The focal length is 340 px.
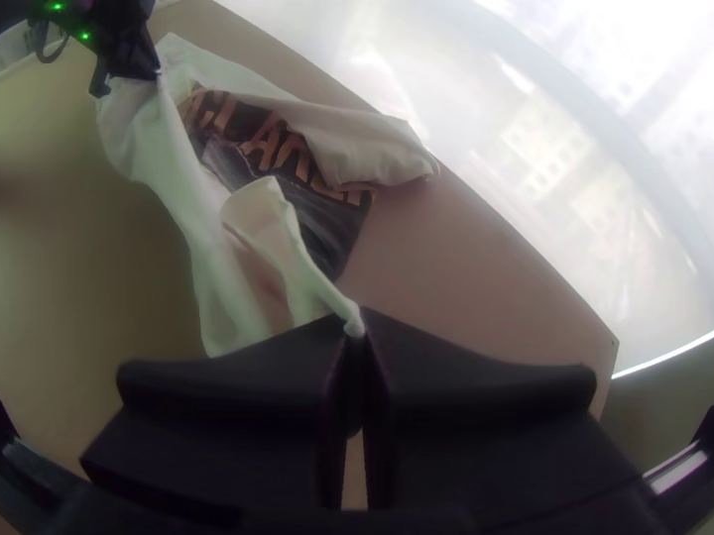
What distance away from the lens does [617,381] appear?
2.359ft

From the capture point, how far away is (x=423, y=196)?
0.473 m

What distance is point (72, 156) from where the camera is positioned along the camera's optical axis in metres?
0.330

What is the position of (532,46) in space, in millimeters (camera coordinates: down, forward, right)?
(-391, 461, 322)

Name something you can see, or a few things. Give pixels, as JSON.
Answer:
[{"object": "t-shirt", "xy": [264, 228]}]

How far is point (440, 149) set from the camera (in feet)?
2.466

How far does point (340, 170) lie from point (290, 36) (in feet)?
2.259

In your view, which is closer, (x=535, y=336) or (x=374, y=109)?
(x=535, y=336)

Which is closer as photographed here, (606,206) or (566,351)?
(566,351)

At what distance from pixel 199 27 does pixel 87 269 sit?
1.817 ft

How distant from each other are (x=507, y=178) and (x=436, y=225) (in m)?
0.346

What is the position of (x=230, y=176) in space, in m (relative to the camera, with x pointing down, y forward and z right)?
(-0.104, 0.371, -0.149)

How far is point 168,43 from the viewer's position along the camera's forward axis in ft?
1.480

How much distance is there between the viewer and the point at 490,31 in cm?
49.1

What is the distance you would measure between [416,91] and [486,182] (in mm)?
264

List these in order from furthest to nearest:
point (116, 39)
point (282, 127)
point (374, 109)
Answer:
point (374, 109)
point (282, 127)
point (116, 39)

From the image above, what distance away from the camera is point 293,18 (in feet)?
2.491

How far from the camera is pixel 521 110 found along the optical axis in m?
0.565
